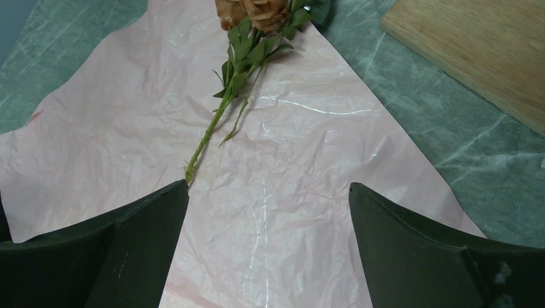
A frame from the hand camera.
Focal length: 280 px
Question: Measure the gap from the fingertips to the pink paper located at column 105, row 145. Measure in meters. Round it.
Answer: 0.36 metres.

